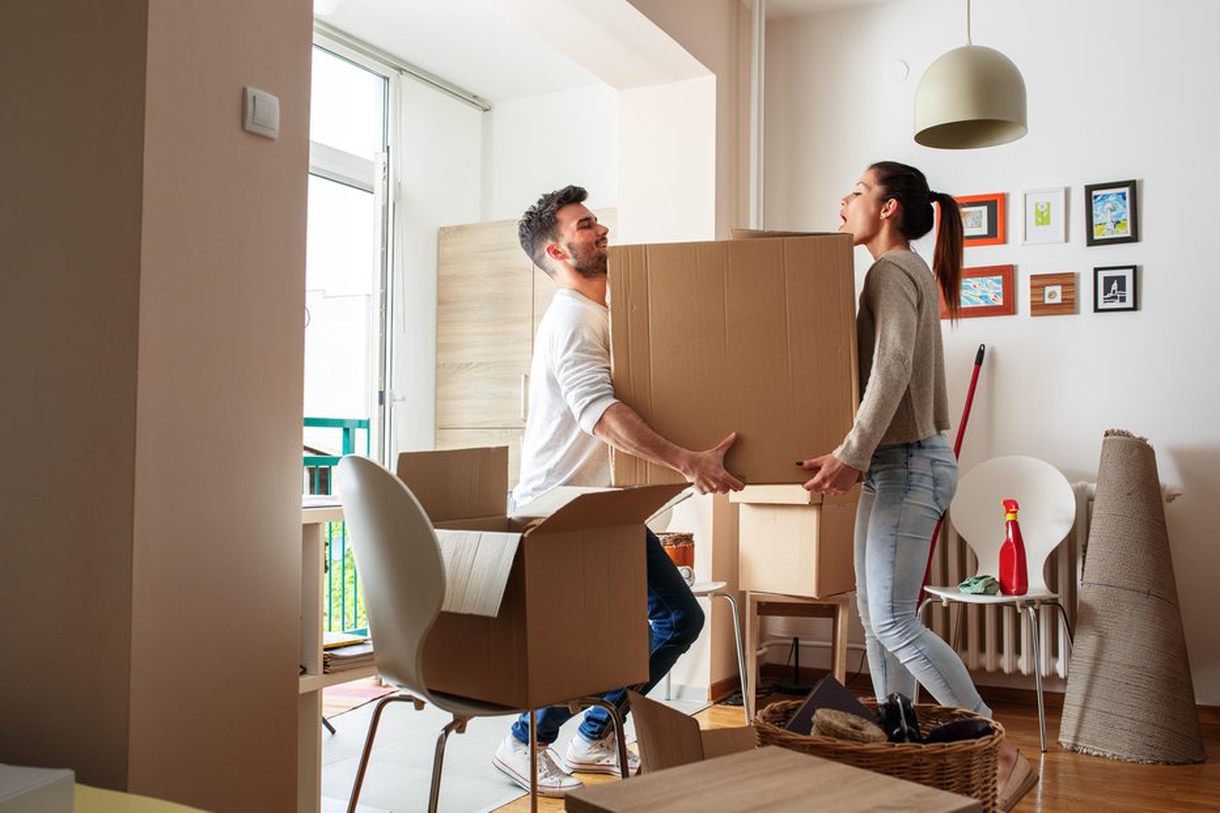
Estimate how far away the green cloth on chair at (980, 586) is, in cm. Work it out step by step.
Edge pixels: (957, 585), (999, 585)
Actual span: about 12.7 cm
Span in the image = 999 - 957 = 42 px
Focal length: about 1070 px
Depth = focal length * actual span / span in the image = 1070 * 12.7 / 42 = 323.5 cm
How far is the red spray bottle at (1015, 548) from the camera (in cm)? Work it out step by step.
Edge pixels: (1013, 499), (1013, 596)
Actual span: about 29.7 cm
Span in the image = 596 - 499 = 97 px
Depth = focal length * actual span / span in the image = 1070 * 29.7 / 97 = 327.6 cm
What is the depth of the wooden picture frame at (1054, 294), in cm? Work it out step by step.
Edge pixels: (1029, 295), (1078, 295)
Actual span: about 17.1 cm
Span in the image = 1078 - 1029 = 49 px
Depth = focal length * actual span / span in the image = 1070 * 17.1 / 49 = 373.4 cm
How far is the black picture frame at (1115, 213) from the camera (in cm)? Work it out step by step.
Edge pixels: (1112, 182), (1112, 244)
Actual span: about 21.0 cm
Span in the image = 244 - 182 = 62 px
Depth = focal length * actual span / span in the image = 1070 * 21.0 / 62 = 362.4 cm
